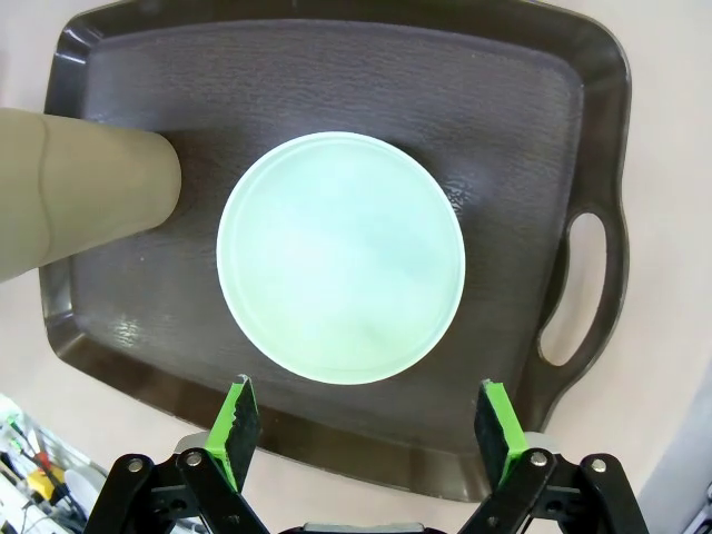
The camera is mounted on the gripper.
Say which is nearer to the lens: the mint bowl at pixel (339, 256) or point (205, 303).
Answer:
The mint bowl at pixel (339, 256) is closer.
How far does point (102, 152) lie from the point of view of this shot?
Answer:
Looks like 0.168 m.
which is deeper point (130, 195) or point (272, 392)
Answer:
The more distant is point (272, 392).
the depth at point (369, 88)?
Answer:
0.205 m or so.
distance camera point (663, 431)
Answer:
Estimated at 0.215 m.
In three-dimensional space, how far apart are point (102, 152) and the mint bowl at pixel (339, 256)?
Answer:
They're about 0.138 m apart.
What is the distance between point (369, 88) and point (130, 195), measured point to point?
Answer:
About 0.146 m.
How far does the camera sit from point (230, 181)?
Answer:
The camera is 0.234 m from point (230, 181).
